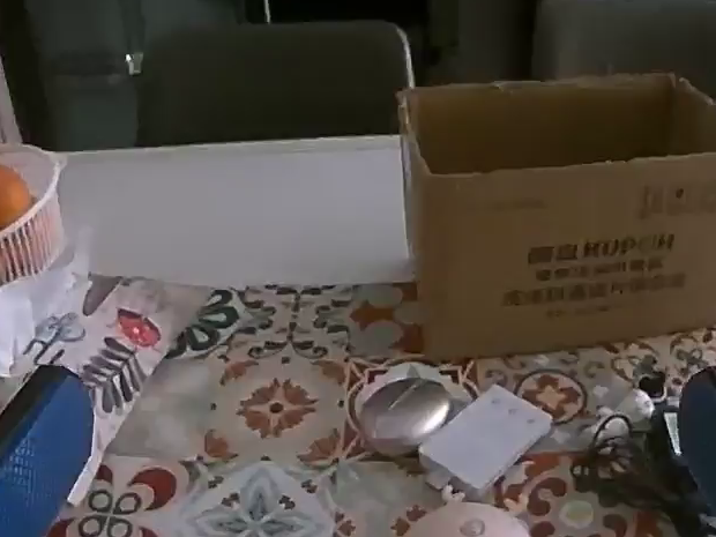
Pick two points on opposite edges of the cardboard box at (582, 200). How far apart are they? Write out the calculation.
Physical size ≈ 19.8 cm
Endpoints: (576, 80), (591, 343)
Size in the image = sqrt((591 - 576)^2 + (343 - 80)^2) = 263 px
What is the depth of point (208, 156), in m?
0.82
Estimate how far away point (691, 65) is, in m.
0.97
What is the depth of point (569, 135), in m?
0.54
